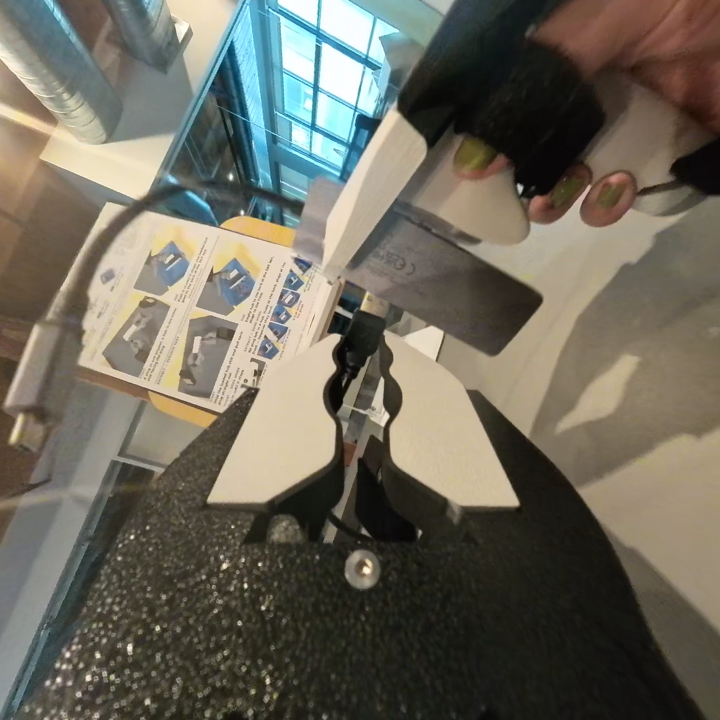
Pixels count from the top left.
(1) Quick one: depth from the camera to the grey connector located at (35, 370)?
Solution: That's 4.2 in.
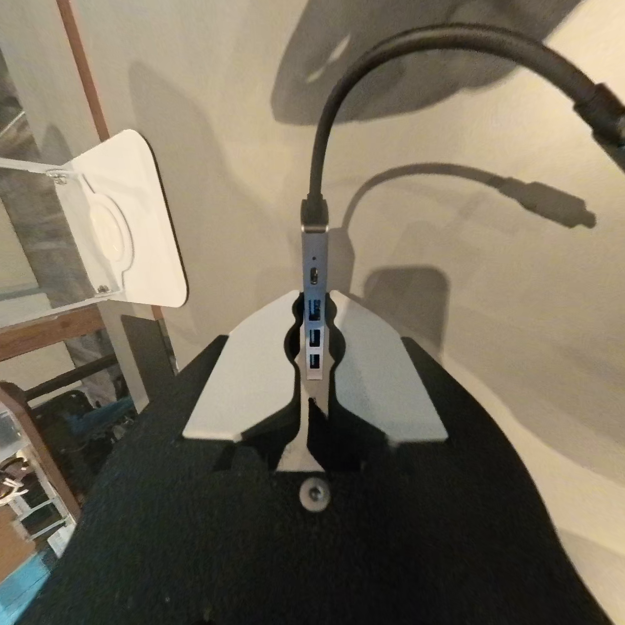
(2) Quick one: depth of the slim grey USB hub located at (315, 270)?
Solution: That's 4.4 in.
